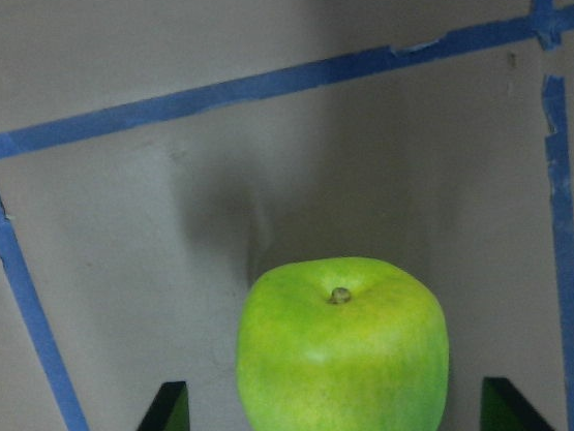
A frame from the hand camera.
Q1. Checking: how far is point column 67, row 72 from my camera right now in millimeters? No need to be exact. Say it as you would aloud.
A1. One hundred eighty-nine millimetres.

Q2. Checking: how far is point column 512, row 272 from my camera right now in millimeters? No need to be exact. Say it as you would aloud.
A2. Two hundred seventeen millimetres.

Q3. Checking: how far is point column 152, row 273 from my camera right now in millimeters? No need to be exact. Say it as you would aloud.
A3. Two hundred eleven millimetres.

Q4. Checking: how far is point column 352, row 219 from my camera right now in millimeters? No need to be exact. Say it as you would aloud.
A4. Two hundred eight millimetres.

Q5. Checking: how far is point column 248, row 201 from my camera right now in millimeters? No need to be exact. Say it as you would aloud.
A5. Two hundred five millimetres.

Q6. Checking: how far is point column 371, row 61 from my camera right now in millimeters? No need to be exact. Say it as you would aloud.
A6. One hundred ninety-one millimetres.

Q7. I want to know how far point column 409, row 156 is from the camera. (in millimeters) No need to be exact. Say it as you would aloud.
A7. Two hundred one millimetres.

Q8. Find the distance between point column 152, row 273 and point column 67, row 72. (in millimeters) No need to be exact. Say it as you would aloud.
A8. Eighty-eight millimetres.

